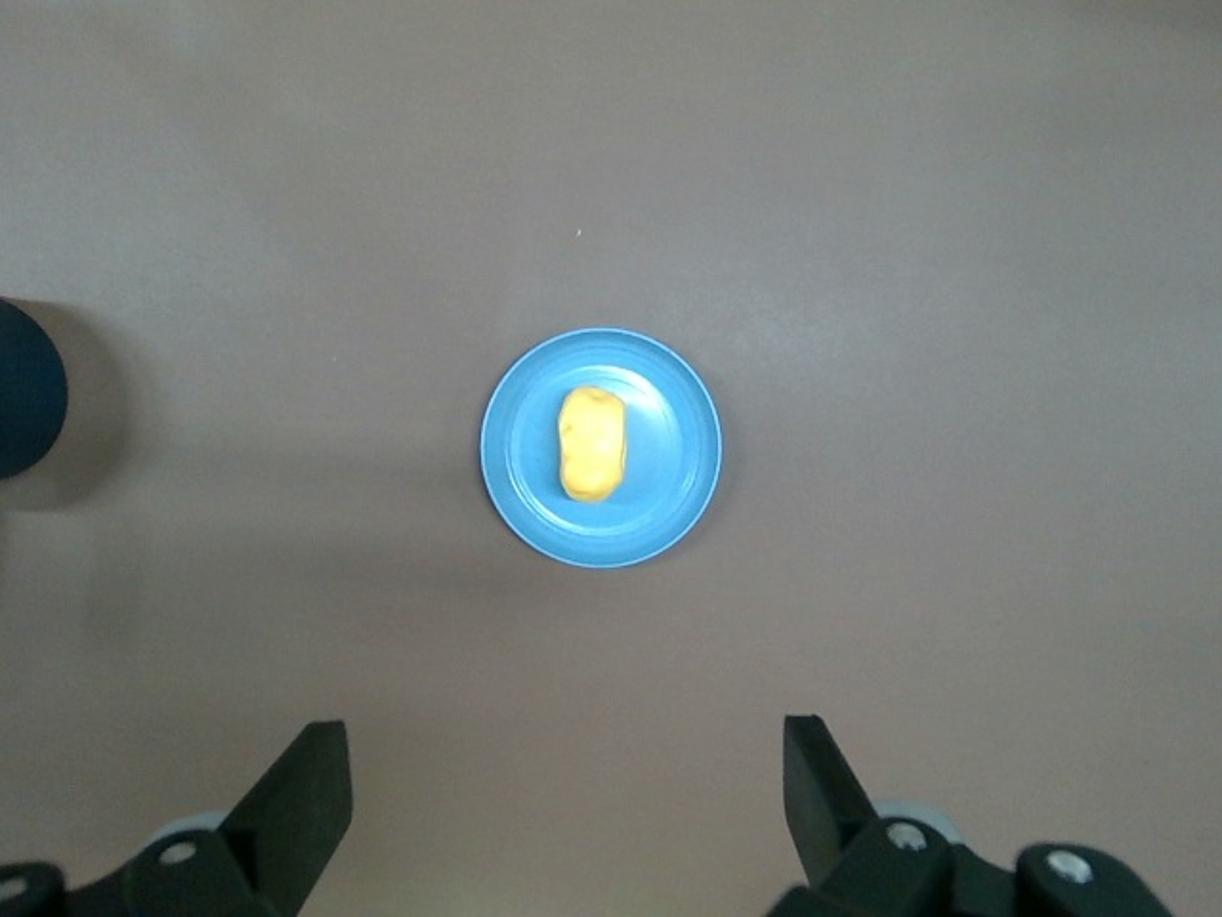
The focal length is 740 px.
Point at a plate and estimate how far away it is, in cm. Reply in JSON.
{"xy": [671, 507], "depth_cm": 61.9}
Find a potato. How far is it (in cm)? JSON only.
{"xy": [594, 446], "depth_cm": 57.0}
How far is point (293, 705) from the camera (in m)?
0.649
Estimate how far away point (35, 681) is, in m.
0.646
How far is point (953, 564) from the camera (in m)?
0.638
